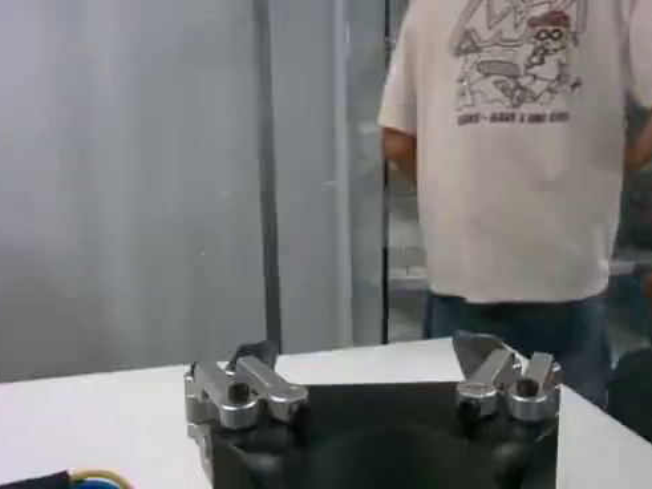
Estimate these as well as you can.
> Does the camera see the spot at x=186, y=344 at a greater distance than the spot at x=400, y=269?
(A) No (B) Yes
B
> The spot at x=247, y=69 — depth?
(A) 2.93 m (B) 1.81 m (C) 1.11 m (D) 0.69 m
B
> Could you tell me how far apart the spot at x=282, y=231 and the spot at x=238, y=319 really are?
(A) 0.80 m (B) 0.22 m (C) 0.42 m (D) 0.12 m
C
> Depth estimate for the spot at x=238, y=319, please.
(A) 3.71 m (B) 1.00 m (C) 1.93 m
C
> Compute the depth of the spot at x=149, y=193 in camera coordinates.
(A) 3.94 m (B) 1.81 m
B
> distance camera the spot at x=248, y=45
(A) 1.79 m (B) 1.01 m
A
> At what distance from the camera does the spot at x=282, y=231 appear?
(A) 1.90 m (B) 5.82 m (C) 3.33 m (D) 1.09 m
A
